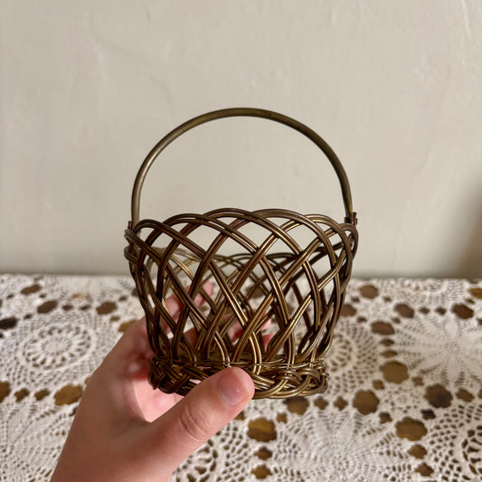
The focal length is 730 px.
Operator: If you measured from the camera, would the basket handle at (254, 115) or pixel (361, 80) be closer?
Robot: the basket handle at (254, 115)
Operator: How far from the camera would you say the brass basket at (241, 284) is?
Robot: about 0.33 m
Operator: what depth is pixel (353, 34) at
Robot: about 0.48 m
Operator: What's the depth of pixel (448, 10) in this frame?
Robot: about 0.47 m
